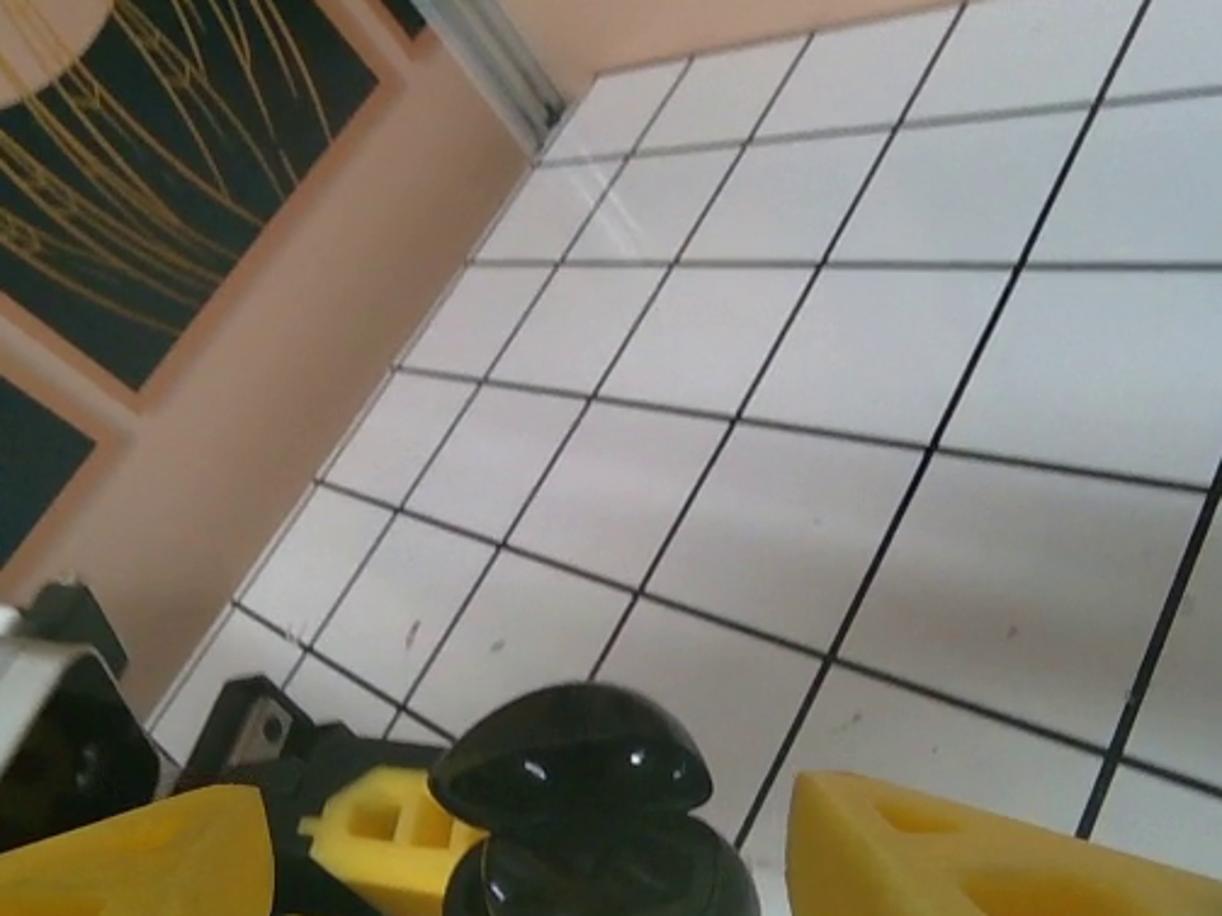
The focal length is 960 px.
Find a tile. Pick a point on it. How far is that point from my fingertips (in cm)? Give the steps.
Where the fingertips would meet: at (523, 830), depth ≈ 9.3 cm
Tile: at (1019, 594), depth ≈ 34.2 cm
Forward = object depth - fingertip depth = 34.2 - 9.3 = 24.9 cm
Right of the fingertips ≈ 18.4 cm
Down from the fingertips ≈ 0.8 cm
Straight-line distance = √(forward² + right² + down²) = √(24.9² + 18.4² + 0.8²) = 31.0 cm
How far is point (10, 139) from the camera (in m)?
0.592
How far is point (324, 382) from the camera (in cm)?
74.6
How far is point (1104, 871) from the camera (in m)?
0.068
